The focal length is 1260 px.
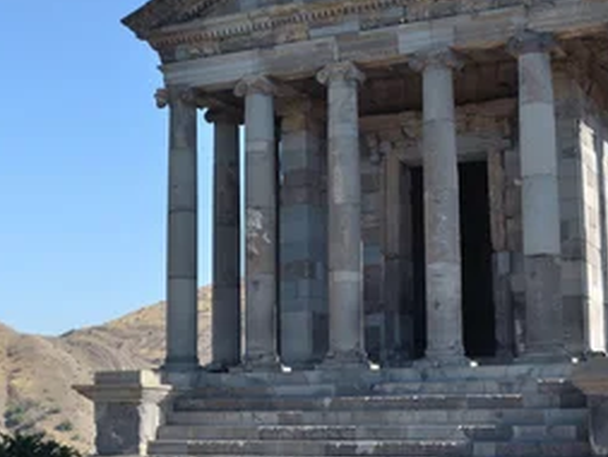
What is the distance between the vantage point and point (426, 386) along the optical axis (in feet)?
64.5

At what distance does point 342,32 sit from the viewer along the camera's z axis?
2232 centimetres

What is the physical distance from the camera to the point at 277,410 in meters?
19.9

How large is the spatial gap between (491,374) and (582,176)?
5.29 meters

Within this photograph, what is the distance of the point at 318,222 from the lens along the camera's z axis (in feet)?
83.5

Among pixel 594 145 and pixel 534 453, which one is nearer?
pixel 534 453

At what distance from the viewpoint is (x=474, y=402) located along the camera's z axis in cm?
1852

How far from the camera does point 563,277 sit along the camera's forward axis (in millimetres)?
22724

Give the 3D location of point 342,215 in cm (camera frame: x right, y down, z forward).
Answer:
(66, -23, 2183)

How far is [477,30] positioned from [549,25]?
1.23 metres

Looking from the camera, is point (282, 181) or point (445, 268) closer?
point (445, 268)

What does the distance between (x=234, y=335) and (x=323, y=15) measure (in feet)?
21.5

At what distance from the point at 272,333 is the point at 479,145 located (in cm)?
599

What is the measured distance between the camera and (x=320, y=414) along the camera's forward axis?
63.2 feet

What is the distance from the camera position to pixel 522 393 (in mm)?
18454

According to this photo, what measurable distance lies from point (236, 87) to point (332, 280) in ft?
13.4

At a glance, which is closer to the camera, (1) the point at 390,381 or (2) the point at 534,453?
(2) the point at 534,453

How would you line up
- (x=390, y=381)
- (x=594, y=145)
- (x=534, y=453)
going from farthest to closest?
(x=594, y=145)
(x=390, y=381)
(x=534, y=453)

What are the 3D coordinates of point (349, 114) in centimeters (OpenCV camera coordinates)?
(80, -200, 2216)

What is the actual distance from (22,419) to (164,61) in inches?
2026

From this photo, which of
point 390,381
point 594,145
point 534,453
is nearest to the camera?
point 534,453

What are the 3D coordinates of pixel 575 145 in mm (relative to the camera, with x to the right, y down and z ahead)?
(4963, -1520, 23316)

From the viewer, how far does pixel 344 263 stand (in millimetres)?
21676
